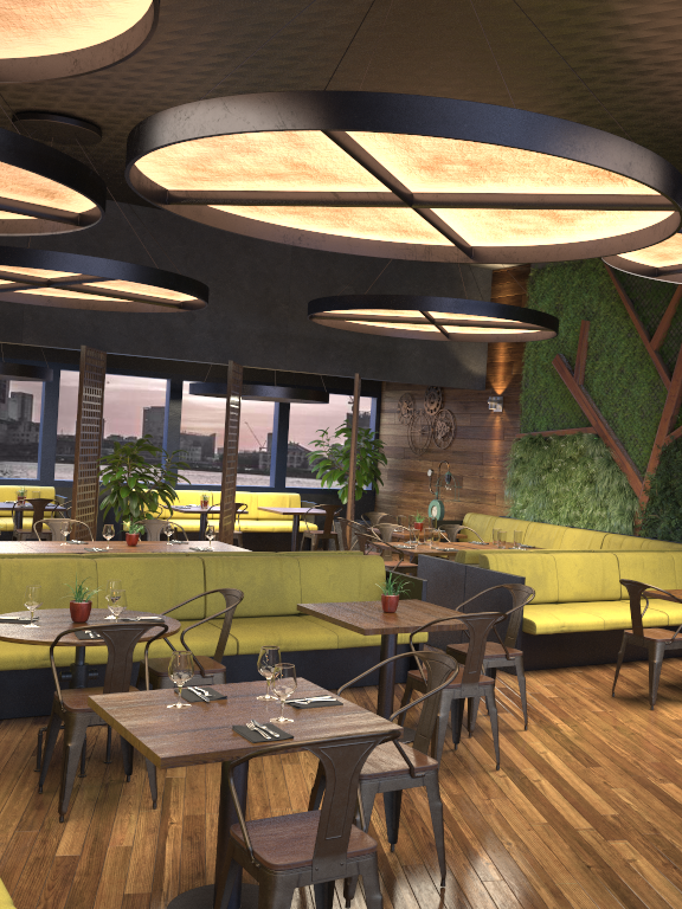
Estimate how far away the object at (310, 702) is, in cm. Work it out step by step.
Edge pixels: (286, 705), (340, 699)
Real size ~ 21.6 cm
Apparent size = sqrt((340 - 286)**2 + (705 - 699)**2) = 54 px
Focal length ~ 1050 px
Distance from the camera = focal length * real size / apparent size = 1050 * 21.6 / 54 = 420.0 cm
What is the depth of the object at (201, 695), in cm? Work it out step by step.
Edge pixels: (181, 697), (225, 695)
Real size ~ 17.5 cm
Apparent size = sqrt((225 - 181)**2 + (697 - 695)**2) = 44 px
Distance from the camera = focal length * real size / apparent size = 1050 * 17.5 / 44 = 417.6 cm
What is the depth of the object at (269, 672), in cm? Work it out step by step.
Edge pixels: (268, 646), (268, 700)
Real size ~ 21.8 cm
Apparent size = 700 - 646 = 54 px
Distance from the camera = focal length * real size / apparent size = 1050 * 21.8 / 54 = 423.9 cm
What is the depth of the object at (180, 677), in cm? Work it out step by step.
Edge pixels: (181, 650), (179, 708)
Real size ~ 22.1 cm
Apparent size = sqrt((181 - 179)**2 + (708 - 650)**2) = 58 px
Distance from the camera = focal length * real size / apparent size = 1050 * 22.1 / 58 = 400.1 cm
